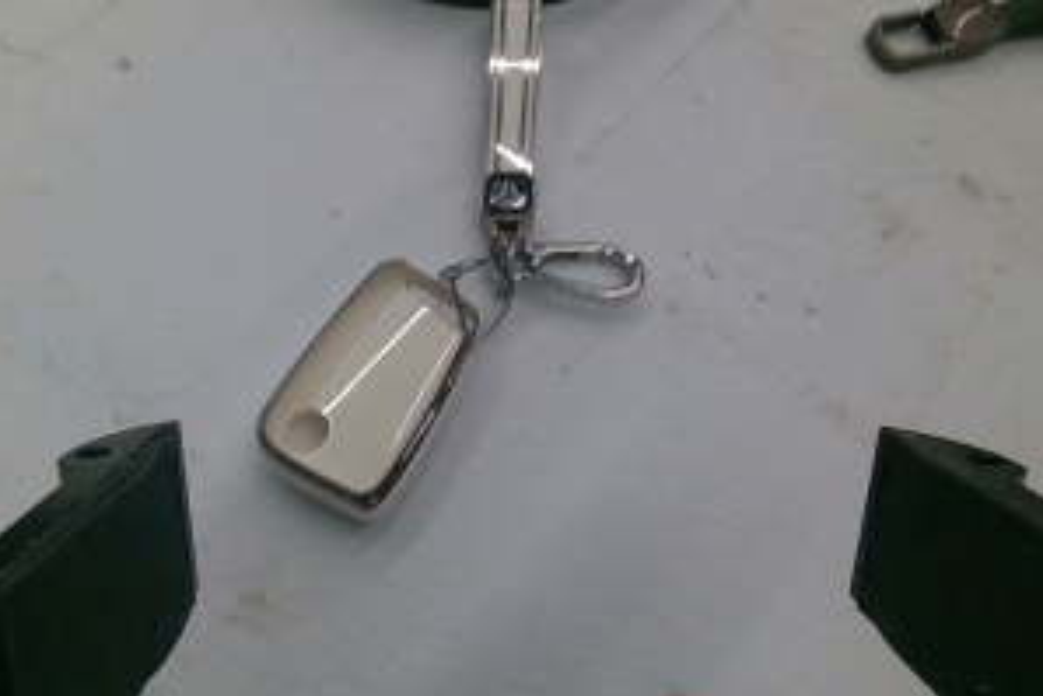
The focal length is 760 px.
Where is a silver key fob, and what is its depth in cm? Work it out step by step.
Position in the image: (362, 396)
Opposite edges: (305, 490), (442, 283)
Apparent size = sqrt((442 - 305)^2 + (490 - 283)^2) = 248 px
Real size ≈ 6.8 cm
Distance from the camera = focal length * real size / apparent size = 760 * 6.8 / 248 = 20.8 cm
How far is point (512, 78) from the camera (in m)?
0.25
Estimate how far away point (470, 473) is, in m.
0.20
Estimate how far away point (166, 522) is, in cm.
9.0
